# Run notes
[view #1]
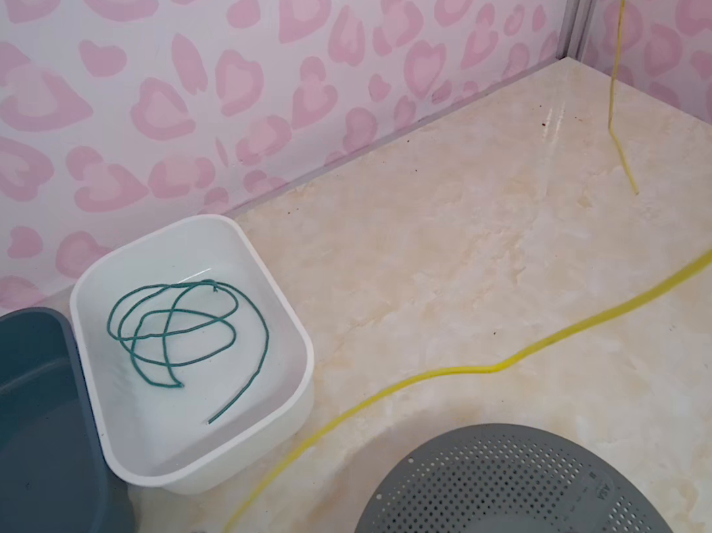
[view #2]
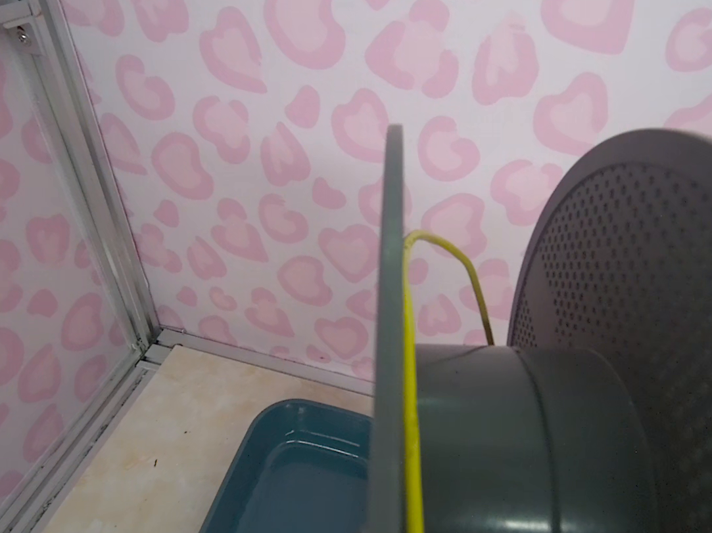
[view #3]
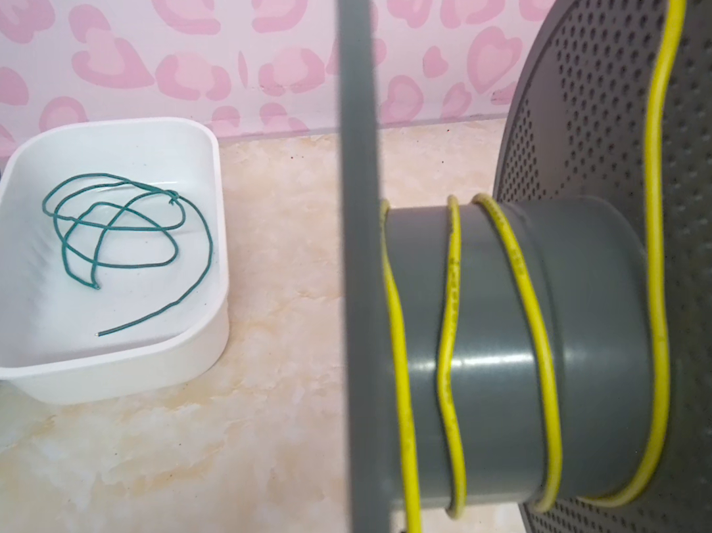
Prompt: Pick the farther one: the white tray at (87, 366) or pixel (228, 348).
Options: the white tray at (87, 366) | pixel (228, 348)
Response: pixel (228, 348)

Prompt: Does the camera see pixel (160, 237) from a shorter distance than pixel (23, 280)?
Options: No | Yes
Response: No

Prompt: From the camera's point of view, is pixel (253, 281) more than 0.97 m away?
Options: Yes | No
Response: No

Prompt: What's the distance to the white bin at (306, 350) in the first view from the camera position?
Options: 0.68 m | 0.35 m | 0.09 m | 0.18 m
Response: 0.35 m

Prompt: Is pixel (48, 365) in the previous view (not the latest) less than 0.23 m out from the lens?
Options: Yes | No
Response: No

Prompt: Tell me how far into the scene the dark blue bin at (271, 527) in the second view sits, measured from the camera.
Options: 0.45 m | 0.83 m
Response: 0.45 m

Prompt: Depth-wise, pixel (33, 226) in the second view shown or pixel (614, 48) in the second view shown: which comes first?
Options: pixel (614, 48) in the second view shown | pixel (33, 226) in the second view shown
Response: pixel (614, 48) in the second view shown

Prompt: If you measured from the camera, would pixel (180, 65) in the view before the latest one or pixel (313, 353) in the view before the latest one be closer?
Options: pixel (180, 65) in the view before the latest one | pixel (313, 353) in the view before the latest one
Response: pixel (180, 65) in the view before the latest one

